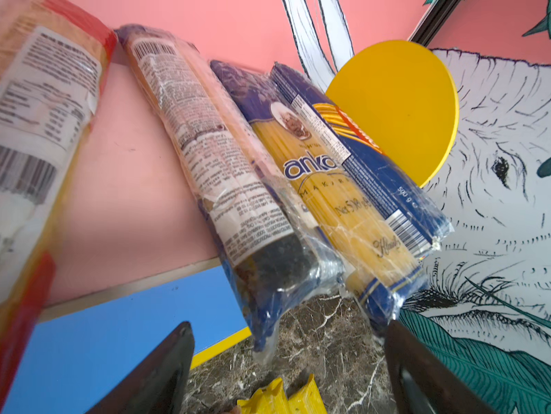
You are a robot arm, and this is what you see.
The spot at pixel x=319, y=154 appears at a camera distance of 197 millimetres.
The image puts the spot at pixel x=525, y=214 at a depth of 426 millimetres.
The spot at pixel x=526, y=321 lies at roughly 448 millimetres from the camera.
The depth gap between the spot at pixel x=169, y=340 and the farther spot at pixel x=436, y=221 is 122 millimetres.
